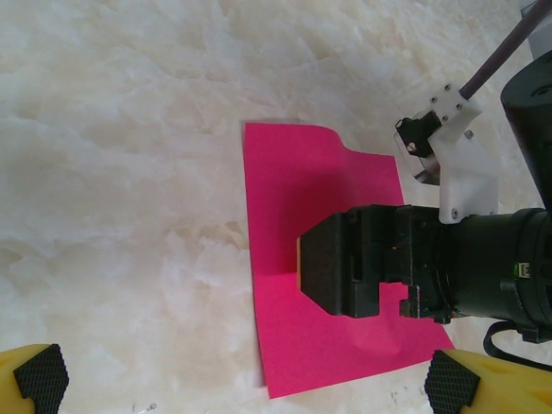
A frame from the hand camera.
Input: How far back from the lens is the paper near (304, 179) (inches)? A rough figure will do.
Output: Somewhere near 12 in.
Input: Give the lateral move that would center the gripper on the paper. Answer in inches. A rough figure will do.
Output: Probably 2 in right.
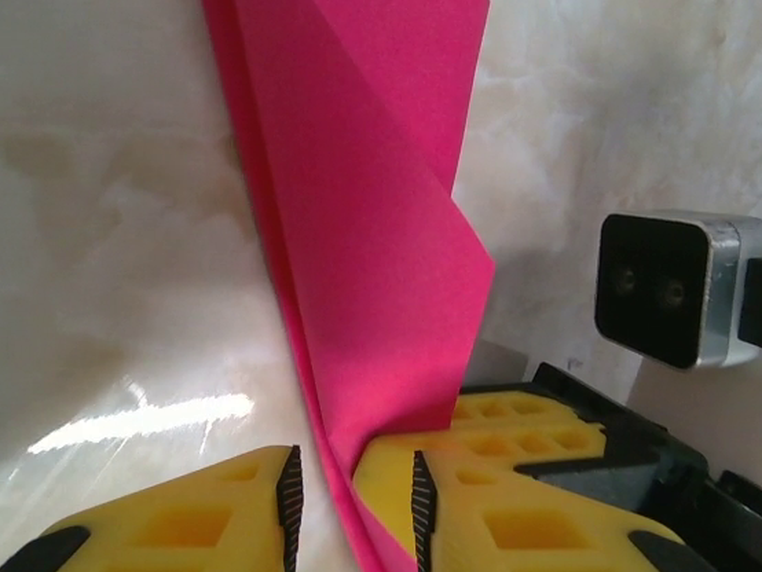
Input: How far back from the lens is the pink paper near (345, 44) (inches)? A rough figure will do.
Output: Somewhere near 4 in.
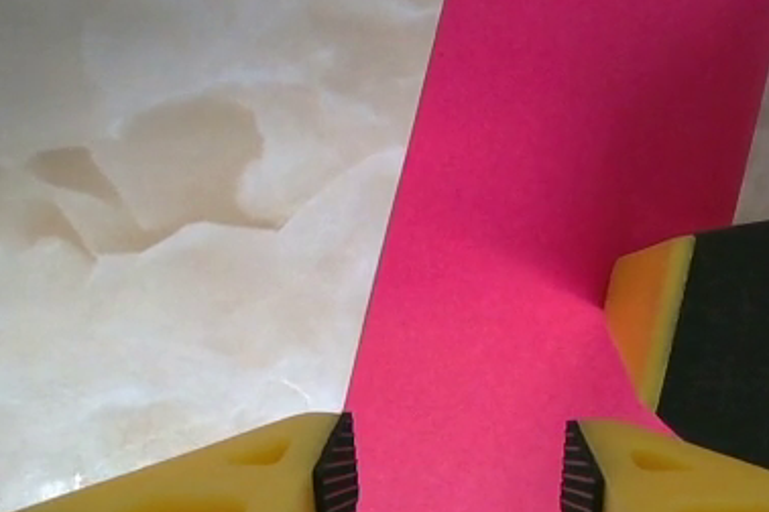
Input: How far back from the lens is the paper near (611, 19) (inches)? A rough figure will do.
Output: Somewhere near 8 in.
